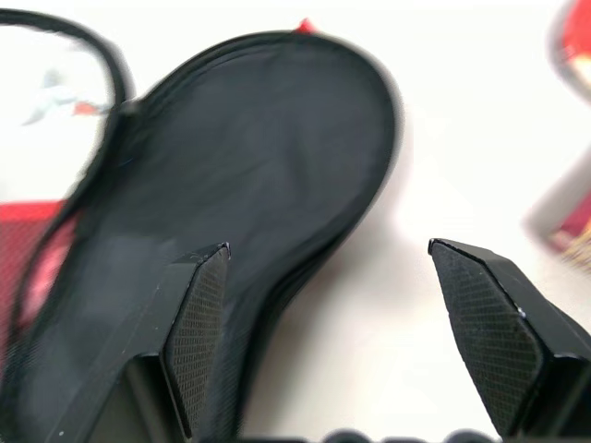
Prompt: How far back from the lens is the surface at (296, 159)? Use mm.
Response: 209mm

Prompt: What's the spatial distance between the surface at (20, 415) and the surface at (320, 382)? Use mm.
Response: 139mm

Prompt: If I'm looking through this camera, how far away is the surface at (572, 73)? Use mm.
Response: 217mm

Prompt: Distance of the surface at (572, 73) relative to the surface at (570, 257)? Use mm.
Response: 123mm

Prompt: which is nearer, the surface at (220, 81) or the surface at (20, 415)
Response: The surface at (20, 415)

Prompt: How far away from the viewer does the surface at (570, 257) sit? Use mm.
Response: 169mm

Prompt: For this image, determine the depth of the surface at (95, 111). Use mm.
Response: 259mm

